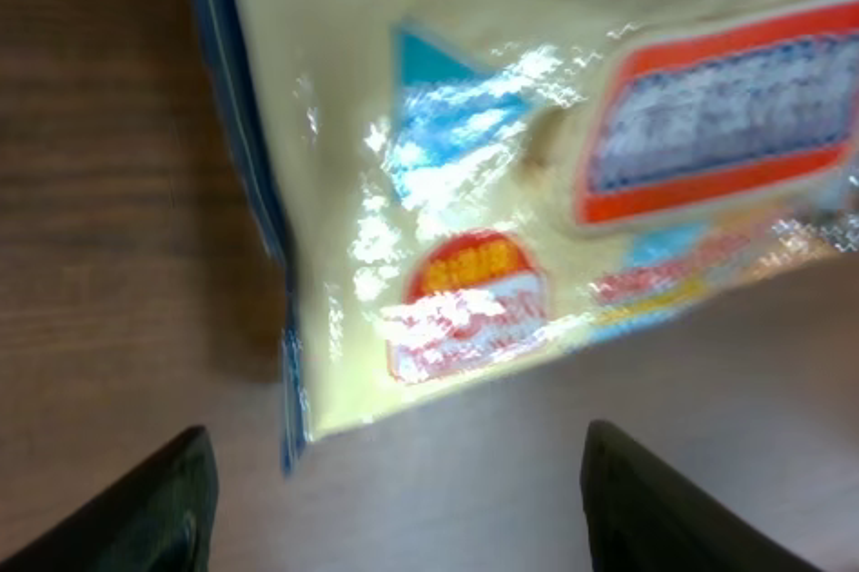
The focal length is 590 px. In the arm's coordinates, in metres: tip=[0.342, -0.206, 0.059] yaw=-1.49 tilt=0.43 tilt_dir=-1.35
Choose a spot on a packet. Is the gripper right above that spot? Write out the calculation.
Packet: at (480, 93)
Where the gripper would land: (331, 345)
Offset right in the image ≈ 0.029 m
Offset up in the image ≈ 0.052 m
Image right, in the arm's axes = (cos(yaw), sin(yaw)) = (cos(-1.49), sin(-1.49)) = (0.081, -0.997)
Image up, in the arm's axes = (-sin(yaw), cos(yaw)) = (0.997, 0.081)
Move = offset right × image right + offset up × image up = 0.029 × (0.081, -0.997) + 0.052 × (0.997, 0.081) = (0.054, -0.025) m
Target = tip + move = (0.342, -0.206) + (0.054, -0.025) = (0.396, -0.231) m
Length of the move = √(0.054² + (-0.025)²) = 0.060 m
Lined up (within 0.02 m)? 0.060 ≥ 0.02, so no
